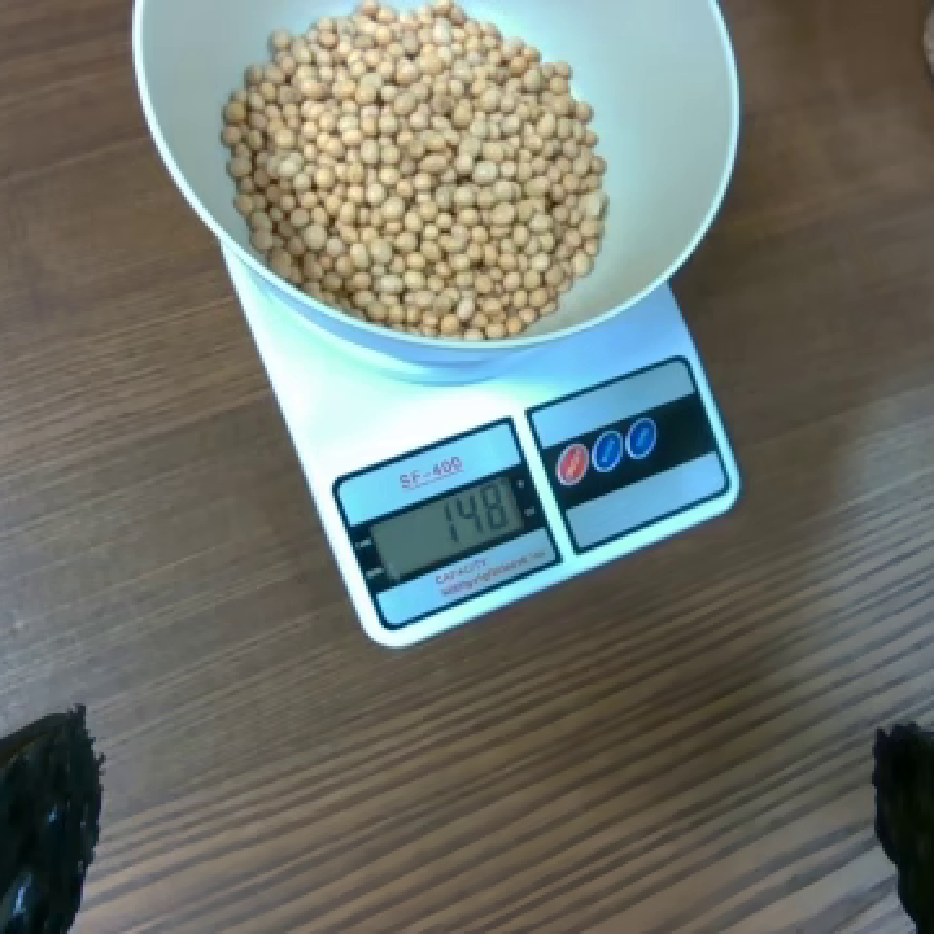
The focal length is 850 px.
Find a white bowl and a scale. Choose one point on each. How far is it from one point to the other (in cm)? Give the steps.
White bowl: pixel (647, 53), depth ~ 27.4 cm
Scale: pixel (502, 478), depth ~ 29.9 cm
Gap across the image ~ 14.7 cm
Depth gap = 29.9 - 27.4 = 2.5 cm
Total distance = sqrt(gap across the image**2 + depth gap**2) = sqrt(14.7**2 + 2.5**2) = 14.9 cm
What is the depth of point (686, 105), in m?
0.26
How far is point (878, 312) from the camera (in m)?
0.36
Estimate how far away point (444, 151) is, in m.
0.27
